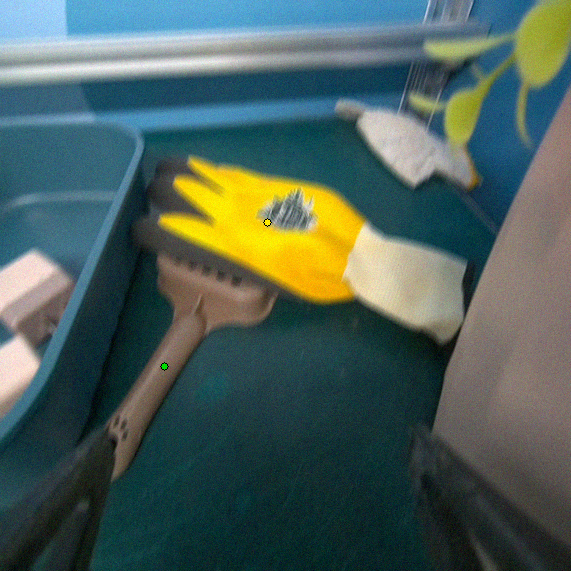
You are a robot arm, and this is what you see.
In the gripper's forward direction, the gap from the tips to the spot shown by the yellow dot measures 0.148 metres.
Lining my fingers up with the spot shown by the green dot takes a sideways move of 0.054 metres to the left.
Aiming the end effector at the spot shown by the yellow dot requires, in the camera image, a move up.
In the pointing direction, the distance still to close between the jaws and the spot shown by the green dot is 0.080 metres.
